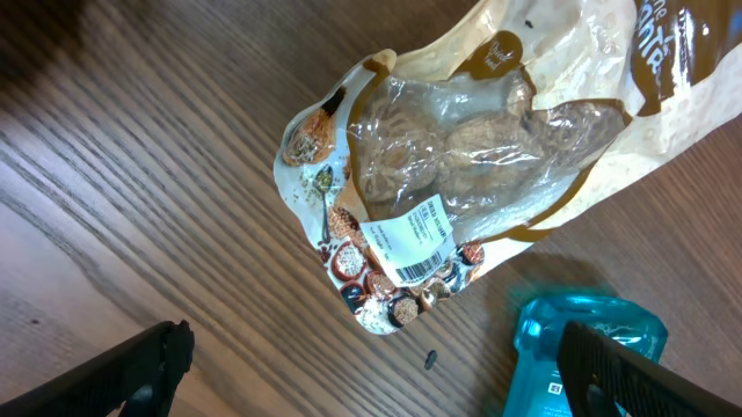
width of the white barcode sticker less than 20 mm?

No.

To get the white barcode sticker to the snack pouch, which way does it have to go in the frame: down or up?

up

